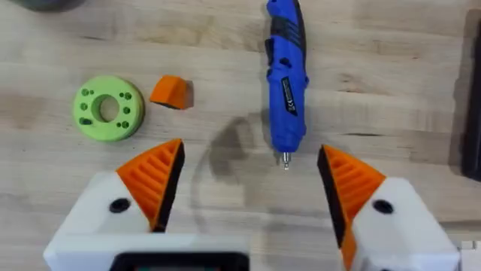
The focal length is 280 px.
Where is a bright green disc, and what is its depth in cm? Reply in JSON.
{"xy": [102, 86], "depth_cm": 36.8}
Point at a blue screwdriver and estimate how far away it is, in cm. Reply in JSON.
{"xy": [288, 79], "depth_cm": 34.7}
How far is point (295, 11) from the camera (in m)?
0.36
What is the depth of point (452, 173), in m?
0.39
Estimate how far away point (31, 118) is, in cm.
38.8
